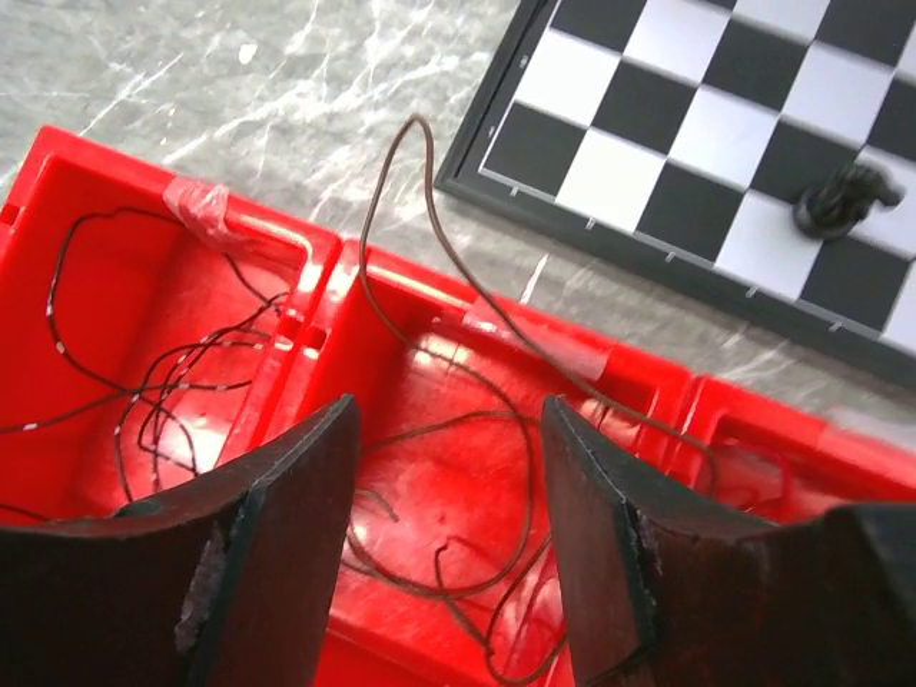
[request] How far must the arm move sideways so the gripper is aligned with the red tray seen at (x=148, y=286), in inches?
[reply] 5.9 in left
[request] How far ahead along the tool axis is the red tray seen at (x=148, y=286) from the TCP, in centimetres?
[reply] 10.8 cm
